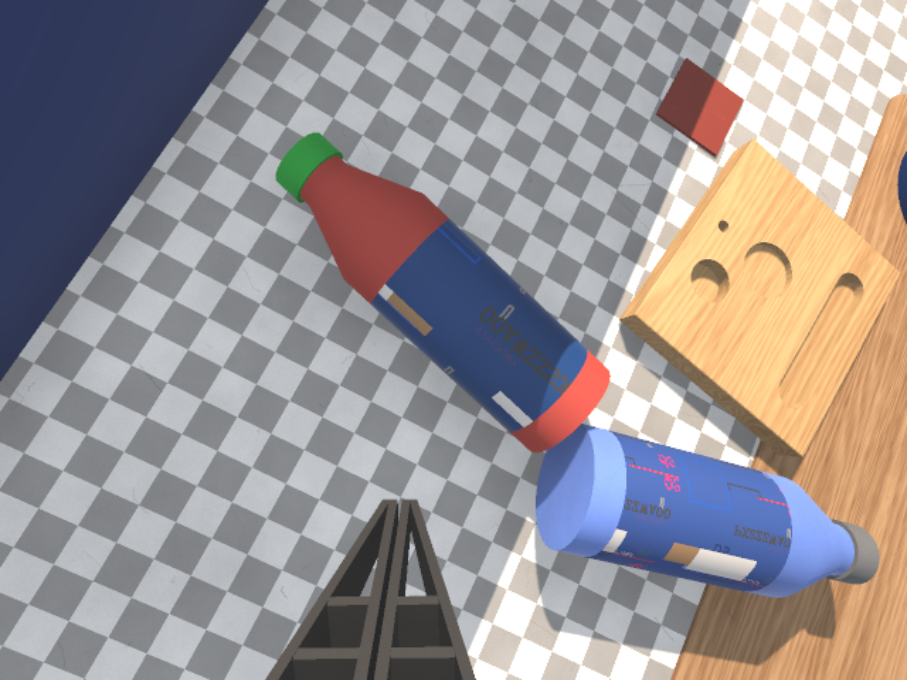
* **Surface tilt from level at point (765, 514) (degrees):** 17
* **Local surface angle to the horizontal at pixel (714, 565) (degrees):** 39
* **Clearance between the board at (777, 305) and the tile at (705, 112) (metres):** 0.007
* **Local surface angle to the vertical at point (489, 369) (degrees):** 50
